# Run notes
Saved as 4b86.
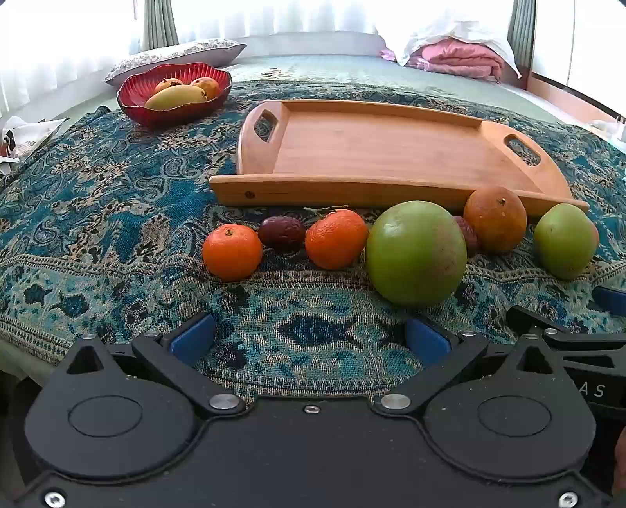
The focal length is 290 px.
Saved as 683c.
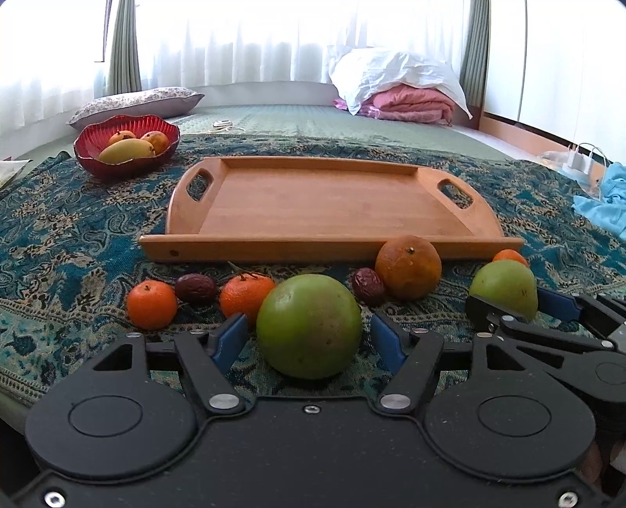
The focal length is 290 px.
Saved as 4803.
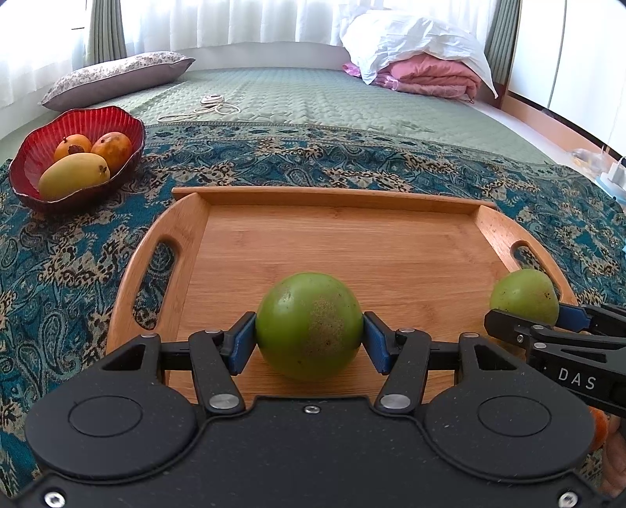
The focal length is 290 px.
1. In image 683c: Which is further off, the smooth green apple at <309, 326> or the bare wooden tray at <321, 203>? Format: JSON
{"value": "bare wooden tray"}
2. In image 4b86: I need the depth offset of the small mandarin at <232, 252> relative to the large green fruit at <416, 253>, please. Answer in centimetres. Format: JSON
{"value_cm": 2.7}
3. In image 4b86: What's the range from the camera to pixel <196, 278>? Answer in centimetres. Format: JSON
{"value_cm": 16.3}
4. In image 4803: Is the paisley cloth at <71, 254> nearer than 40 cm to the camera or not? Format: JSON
{"value": true}
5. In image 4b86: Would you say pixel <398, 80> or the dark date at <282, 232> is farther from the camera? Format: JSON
{"value": "pixel <398, 80>"}
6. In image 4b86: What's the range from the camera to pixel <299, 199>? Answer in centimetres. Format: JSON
{"value_cm": 21.9}
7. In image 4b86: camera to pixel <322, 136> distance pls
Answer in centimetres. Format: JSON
{"value_cm": 32.4}
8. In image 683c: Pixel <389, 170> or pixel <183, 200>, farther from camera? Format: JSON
{"value": "pixel <389, 170>"}
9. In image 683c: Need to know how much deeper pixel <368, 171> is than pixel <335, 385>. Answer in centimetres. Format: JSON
{"value_cm": 30.7}
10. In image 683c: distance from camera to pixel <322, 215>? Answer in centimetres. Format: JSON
{"value_cm": 31.3}
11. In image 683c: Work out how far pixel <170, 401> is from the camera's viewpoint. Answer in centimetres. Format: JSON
{"value_cm": 5.6}
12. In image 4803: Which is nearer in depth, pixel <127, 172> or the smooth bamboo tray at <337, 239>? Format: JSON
{"value": "smooth bamboo tray at <337, 239>"}
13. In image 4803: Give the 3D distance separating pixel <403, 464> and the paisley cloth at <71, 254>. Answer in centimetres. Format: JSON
{"value_cm": 31.4}
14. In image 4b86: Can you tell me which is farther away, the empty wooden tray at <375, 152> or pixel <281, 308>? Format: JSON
{"value": "empty wooden tray at <375, 152>"}
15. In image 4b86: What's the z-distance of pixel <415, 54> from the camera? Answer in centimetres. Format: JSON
{"value_cm": 112.2}
